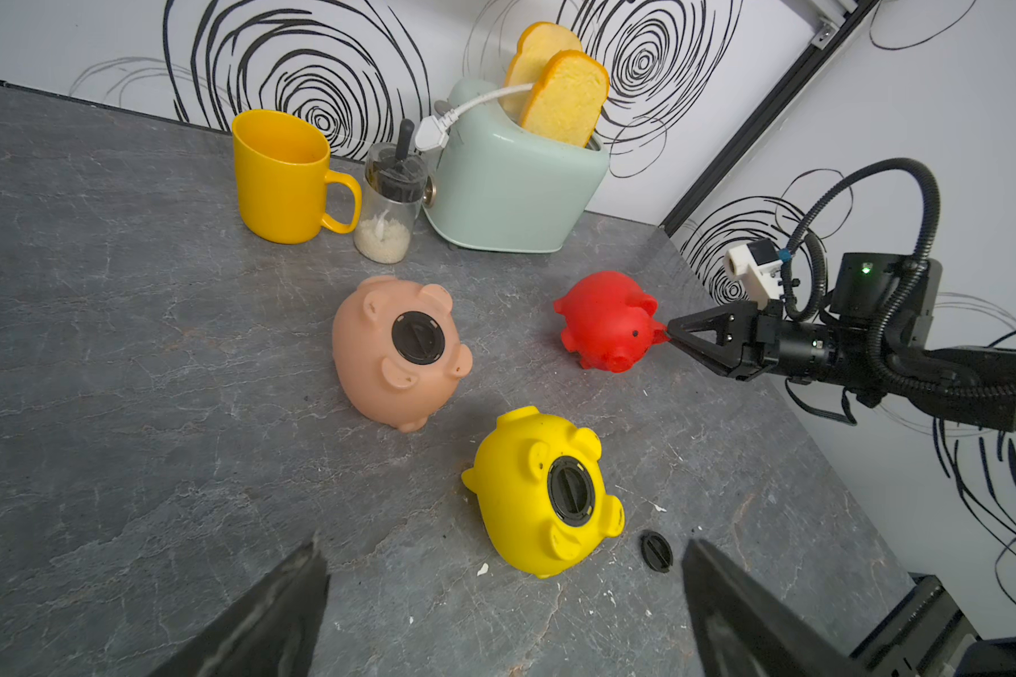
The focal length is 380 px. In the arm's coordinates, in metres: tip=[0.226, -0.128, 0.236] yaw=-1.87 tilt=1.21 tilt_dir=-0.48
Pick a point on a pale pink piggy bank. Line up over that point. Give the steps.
Pale pink piggy bank: pixel (401, 358)
Where the gripper would land: (359, 637)
Gap right in the image ≈ -0.018 m (measured parallel to the ground, though from here the point appears right of the landing spot)
Gap up in the image ≈ 0.153 m
Image right, in the arm's axes = (cos(yaw), sin(yaw)) = (cos(-1.87), sin(-1.87)) = (-0.295, -0.956)
Image up, in the arm's axes = (-sin(yaw), cos(yaw)) = (0.956, -0.295)
Move = gap right * image right + gap up * image up = -0.018 * (-0.295, -0.956) + 0.153 * (0.956, -0.295) = (0.152, -0.028) m
New position = tip + move = (0.226, -0.128) + (0.152, -0.028) = (0.378, -0.156) m
Distance to move = sqrt(0.152^2 + (-0.028)^2) = 0.155 m
Lined up to begin with (within 0.02 m)? 0.155 >= 0.02, so no
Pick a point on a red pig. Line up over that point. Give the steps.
Red pig: pixel (614, 329)
Where the gripper would land: (359, 637)
Gap right in the image ≈ 0.207 m
Gap up in the image ≈ 0.264 m
Image right, in the arm's axes = (cos(yaw), sin(yaw)) = (cos(-1.87), sin(-1.87)) = (-0.295, -0.956)
Image up, in the arm's axes = (-sin(yaw), cos(yaw)) = (0.956, -0.295)
Move = gap right * image right + gap up * image up = 0.207 * (-0.295, -0.956) + 0.264 * (0.956, -0.295) = (0.191, -0.276) m
New position = tip + move = (0.226, -0.128) + (0.191, -0.276) = (0.417, -0.404) m
Distance to move = sqrt(0.191^2 + (-0.276)^2) = 0.336 m
Lined up to begin with (within 0.02 m)? 0.336 >= 0.02, so no
